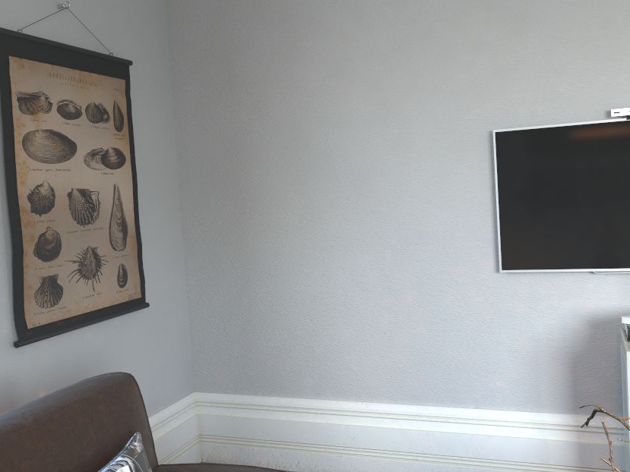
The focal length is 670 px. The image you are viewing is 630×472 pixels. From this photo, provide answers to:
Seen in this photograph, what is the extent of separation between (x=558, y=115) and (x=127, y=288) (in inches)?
78.2

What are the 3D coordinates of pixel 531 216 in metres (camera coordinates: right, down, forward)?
(0.90, -0.08, 2.81)

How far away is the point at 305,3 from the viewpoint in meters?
3.13

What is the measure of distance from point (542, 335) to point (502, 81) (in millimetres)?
1090

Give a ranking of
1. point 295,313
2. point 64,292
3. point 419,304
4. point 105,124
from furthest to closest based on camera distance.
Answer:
point 295,313 → point 419,304 → point 105,124 → point 64,292

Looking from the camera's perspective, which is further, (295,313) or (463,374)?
(295,313)

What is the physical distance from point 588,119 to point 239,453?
7.46 ft

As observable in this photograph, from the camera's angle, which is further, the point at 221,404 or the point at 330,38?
the point at 221,404

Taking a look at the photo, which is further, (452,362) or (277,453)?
(277,453)

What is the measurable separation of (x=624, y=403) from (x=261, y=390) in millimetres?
1668

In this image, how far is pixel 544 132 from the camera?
109 inches

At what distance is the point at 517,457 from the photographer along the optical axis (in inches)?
115

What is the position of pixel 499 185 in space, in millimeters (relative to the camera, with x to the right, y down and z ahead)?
(781, -214, 2850)

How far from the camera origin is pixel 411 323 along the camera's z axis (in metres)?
3.08

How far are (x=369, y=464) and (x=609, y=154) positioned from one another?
174 centimetres

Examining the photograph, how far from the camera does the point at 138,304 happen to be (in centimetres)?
306

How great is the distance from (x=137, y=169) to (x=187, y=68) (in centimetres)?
62

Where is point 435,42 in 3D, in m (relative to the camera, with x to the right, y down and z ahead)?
(0.53, -0.85, 2.93)

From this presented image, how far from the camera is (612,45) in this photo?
2681 mm

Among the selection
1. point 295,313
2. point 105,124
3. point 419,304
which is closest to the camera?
point 105,124

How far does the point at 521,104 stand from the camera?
283 centimetres

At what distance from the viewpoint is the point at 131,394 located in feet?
6.89

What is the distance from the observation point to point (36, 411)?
5.92 feet
